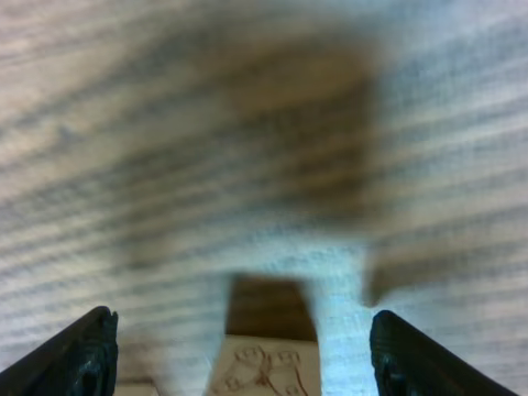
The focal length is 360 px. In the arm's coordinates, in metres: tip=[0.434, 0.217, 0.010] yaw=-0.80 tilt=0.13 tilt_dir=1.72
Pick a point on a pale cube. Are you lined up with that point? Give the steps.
Pale cube: pixel (262, 372)
Going straight down, the gripper lands at: (258, 294)
Gap right in the image ≈ 0.003 m
Gap up in the image ≈ -0.014 m
Image right, in the arm's axes = (cos(yaw), sin(yaw)) = (cos(-0.80), sin(-0.80)) = (0.697, -0.717)
Image up, in the arm's axes = (-sin(yaw), cos(yaw)) = (0.717, 0.697)
Move = gap right · image right + gap up · image up = 0.003 · (0.697, -0.717) + (-0.014) · (0.717, 0.697) = (-0.008, -0.012) m
Goal = tip + move = (0.434, 0.217) + (-0.008, -0.012) = (0.426, 0.205) m
Length of the move = √((-0.008)² + (-0.012)²) = 0.014 m
Lined up (within 0.02 m)? 0.014 < 0.02, so yes
